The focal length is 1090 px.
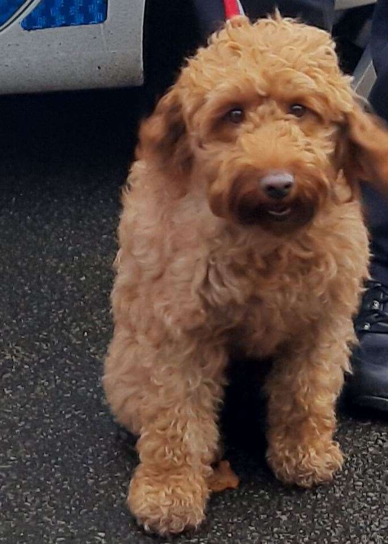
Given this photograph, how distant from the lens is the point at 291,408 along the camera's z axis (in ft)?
6.73

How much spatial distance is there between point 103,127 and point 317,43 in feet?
5.66

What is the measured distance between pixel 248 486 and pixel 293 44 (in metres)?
0.85

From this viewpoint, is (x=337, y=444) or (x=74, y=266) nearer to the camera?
(x=337, y=444)

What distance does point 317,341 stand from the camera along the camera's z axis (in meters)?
1.99

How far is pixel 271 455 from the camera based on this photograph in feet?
6.84

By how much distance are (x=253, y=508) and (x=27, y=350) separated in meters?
0.72

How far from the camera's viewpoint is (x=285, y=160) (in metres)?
1.61

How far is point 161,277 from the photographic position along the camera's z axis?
6.13ft

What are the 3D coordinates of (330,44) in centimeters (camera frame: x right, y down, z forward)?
(22, -36, 173)

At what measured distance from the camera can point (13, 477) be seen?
6.86ft

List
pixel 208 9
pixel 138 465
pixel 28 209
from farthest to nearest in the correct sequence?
pixel 28 209 > pixel 208 9 > pixel 138 465

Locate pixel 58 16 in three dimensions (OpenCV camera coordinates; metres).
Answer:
(-0.32, -0.61, 2.58)

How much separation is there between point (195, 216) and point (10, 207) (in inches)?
52.1

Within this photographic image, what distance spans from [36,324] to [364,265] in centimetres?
93

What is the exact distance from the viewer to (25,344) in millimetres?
2479

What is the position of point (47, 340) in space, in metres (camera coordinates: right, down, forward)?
(-0.34, 0.16, 2.49)

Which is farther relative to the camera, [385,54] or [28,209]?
[28,209]

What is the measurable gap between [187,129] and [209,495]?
27.6 inches

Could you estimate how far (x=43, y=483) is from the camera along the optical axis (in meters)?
2.07

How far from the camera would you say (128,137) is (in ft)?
10.8

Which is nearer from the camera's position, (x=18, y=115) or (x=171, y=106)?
(x=171, y=106)

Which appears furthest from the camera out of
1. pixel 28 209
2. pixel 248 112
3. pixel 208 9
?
pixel 28 209
